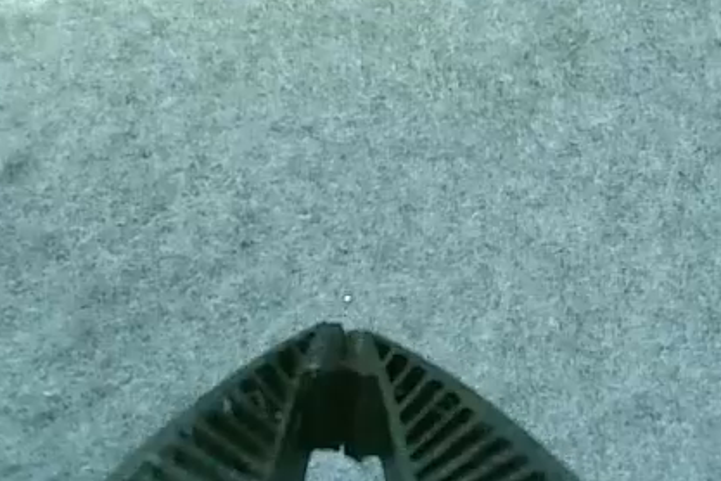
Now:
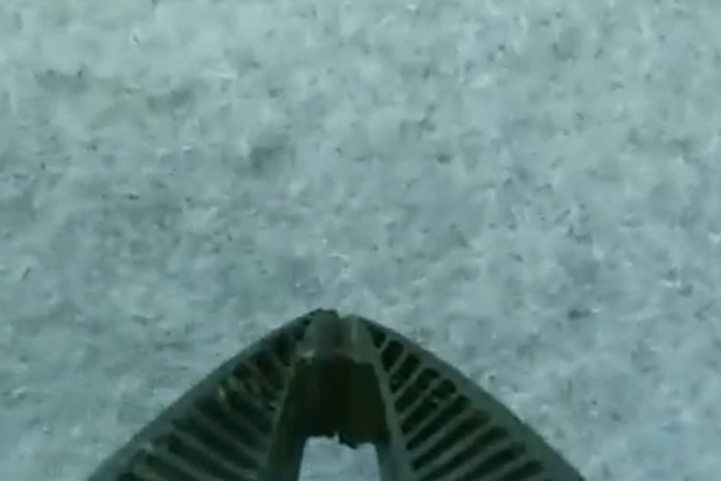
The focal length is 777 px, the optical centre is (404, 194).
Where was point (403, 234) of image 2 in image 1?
[123, 209]
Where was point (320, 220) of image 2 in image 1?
[62, 207]
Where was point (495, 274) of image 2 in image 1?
[189, 226]
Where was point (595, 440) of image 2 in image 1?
[264, 320]
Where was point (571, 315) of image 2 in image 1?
[242, 246]
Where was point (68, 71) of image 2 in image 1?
out of view
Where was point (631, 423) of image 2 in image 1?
[286, 306]
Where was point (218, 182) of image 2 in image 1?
out of view
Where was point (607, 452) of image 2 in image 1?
[272, 326]
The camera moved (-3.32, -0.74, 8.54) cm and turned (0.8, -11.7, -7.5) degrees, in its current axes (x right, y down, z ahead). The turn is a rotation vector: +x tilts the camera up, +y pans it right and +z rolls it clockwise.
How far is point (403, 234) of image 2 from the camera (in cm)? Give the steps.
Match in image 1: (123, 209)
Lens distortion: small
Corrected for the turn = (123, 209) rotated by (-0.8, 11.7, 7.5) degrees = (292, 194)
Disparity in x = 292 - 403 = -111 px
Pixels from centre = 292 - 404 = -112 px
Depth = (focal length * move right - pixels from centre * move ahead) / disparity = (777 * (-3.32) - (-112) * 8.54) / (-111) = (-2579.64 - (-956.48)) / (-111) = -1623.16 / (-111) = 14.6 cm
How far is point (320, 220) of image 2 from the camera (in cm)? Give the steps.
Match in image 1: (62, 207)
Lens distortion: small
Corrected for the turn = (62, 207) rotated by (-0.8, 11.7, 7.5) degrees = (238, 185)
Disparity in x = 238 - 320 = -82 px
Pixels from centre = 238 - 404 = -166 px
Depth = (focal length * move right - pixels from centre * move ahead) / disparity = (777 * (-3.32) - (-166) * 8.54) / (-82) = (-2579.64 - (-1417.64)) / (-82) = -1162 / (-82) = 14.2 cm
